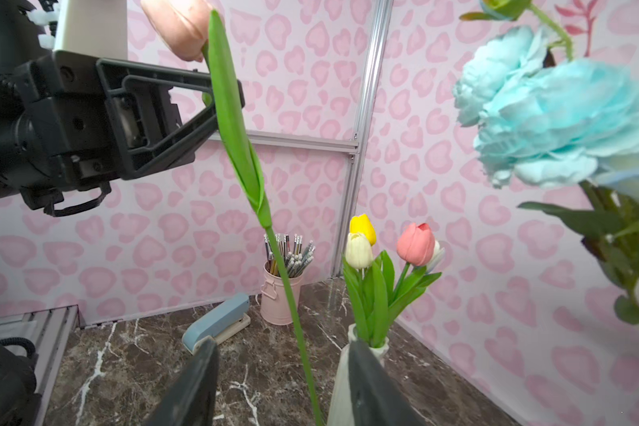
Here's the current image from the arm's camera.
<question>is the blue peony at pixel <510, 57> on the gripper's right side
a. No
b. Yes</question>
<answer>b</answer>
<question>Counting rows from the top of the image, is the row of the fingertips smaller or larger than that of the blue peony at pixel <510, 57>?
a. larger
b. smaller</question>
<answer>a</answer>
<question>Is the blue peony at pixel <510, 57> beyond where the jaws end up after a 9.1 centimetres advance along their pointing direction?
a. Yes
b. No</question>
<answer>a</answer>
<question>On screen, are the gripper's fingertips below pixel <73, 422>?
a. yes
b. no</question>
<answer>b</answer>
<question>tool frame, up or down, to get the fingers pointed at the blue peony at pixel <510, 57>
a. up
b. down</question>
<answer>a</answer>
